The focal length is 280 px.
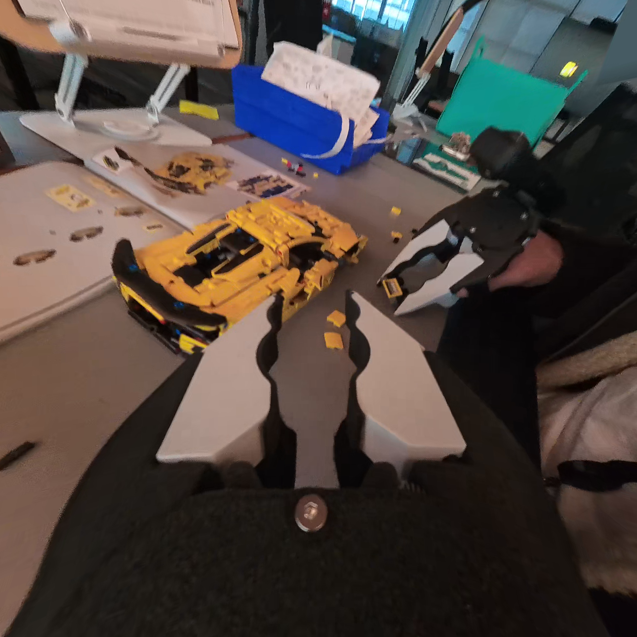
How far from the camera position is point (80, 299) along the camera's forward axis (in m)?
0.225

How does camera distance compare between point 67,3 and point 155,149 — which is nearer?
point 67,3

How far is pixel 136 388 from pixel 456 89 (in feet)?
5.099

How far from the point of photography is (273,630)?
3.7cm

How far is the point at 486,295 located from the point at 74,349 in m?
0.435

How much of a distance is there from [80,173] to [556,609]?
0.463m

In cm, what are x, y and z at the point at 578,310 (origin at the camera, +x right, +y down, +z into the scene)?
(26.3, -0.8, 27.9)

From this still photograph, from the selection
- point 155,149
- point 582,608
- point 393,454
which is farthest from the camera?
point 155,149

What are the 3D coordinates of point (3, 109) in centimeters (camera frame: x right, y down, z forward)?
(-186.8, -123.9, 164.4)

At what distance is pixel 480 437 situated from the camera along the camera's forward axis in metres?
0.067

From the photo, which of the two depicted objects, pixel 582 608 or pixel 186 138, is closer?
pixel 582 608

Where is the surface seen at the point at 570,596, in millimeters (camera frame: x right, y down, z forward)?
(40, 44, 43)

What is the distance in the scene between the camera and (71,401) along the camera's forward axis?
0.590 feet

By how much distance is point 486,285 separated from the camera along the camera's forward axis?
1.214 ft

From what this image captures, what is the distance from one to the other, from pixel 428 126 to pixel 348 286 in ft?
4.422

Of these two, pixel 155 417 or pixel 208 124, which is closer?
pixel 155 417

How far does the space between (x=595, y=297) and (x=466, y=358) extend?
13.6 cm

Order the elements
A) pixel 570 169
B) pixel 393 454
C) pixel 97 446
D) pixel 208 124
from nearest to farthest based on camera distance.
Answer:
1. pixel 393 454
2. pixel 97 446
3. pixel 208 124
4. pixel 570 169

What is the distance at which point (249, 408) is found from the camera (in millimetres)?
73

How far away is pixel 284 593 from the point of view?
0.040m

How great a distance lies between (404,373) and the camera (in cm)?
8.5

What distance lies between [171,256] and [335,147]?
1.334 ft

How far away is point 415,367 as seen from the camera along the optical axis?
3.44 inches
